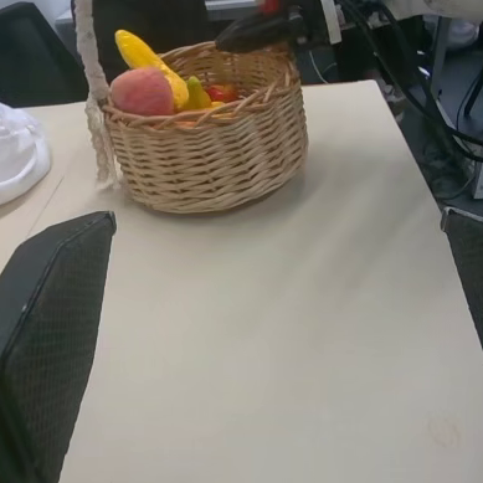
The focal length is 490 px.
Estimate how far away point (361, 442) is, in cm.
27.5
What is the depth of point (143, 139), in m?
0.42
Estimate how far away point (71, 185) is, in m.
0.56
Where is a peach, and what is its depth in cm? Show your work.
Position in the image: (142, 92)
Opposite edges: (112, 91), (171, 91)
Apparent span = 171 - 112 = 59 px
Actual span ≈ 5.4 cm
Distance = focal length * actual span / apparent span = 490 * 5.4 / 59 = 44.8 cm
